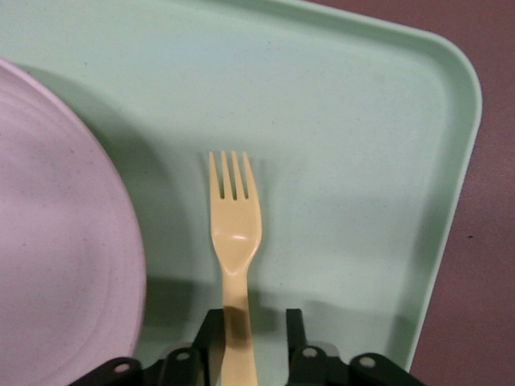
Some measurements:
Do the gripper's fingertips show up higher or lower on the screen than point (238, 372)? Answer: higher
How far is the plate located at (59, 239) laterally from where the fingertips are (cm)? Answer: left by 10
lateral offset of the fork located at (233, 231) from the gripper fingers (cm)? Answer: left by 1
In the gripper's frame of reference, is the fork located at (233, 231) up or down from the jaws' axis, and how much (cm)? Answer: up by 5
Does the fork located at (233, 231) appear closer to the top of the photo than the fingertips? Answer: yes
